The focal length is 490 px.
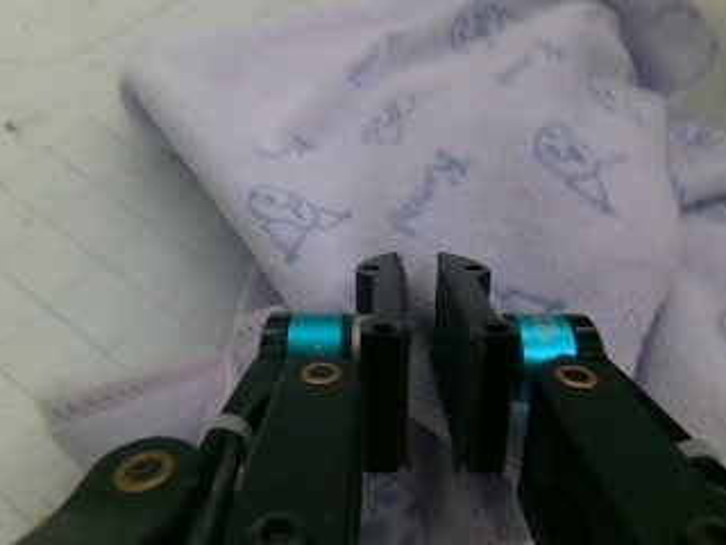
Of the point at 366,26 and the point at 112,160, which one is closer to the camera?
the point at 112,160

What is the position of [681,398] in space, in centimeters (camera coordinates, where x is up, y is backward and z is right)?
(-3.2, -12.2, 8.1)

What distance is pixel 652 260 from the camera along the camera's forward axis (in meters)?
0.139

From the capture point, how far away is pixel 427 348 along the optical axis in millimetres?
112

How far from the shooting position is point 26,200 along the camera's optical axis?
160 millimetres

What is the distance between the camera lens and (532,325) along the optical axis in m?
0.083

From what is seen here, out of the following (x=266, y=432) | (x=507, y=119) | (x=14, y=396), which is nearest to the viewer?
(x=266, y=432)

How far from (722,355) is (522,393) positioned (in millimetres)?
89

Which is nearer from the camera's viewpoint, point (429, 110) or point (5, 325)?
point (5, 325)

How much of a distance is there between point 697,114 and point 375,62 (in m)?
0.176

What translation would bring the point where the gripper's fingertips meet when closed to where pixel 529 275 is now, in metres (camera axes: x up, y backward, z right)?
(0.005, -0.023, 0.034)

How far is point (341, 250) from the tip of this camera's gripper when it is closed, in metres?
0.031

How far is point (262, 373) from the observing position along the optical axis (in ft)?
0.259

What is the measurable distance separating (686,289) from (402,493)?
0.390 feet

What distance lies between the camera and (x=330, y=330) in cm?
8.4

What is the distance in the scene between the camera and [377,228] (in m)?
0.141

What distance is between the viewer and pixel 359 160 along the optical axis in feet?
0.540

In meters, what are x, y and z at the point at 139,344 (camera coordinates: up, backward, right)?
(-0.021, -0.142, -0.064)

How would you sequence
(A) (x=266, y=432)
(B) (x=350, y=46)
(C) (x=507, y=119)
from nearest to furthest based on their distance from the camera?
(A) (x=266, y=432) < (C) (x=507, y=119) < (B) (x=350, y=46)

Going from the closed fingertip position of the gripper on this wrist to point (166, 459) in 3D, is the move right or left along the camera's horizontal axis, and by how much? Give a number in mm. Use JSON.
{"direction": "left", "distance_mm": 35}

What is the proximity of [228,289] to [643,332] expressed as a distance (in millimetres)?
120

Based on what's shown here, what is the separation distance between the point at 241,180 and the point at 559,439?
11.4 centimetres

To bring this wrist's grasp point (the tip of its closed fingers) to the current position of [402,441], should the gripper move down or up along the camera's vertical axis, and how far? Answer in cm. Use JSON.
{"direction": "down", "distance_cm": 2.2}

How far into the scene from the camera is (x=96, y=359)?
0.138m

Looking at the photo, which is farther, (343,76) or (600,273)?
(343,76)

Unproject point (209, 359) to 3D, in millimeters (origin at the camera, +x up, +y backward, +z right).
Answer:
(-24, -136, -42)
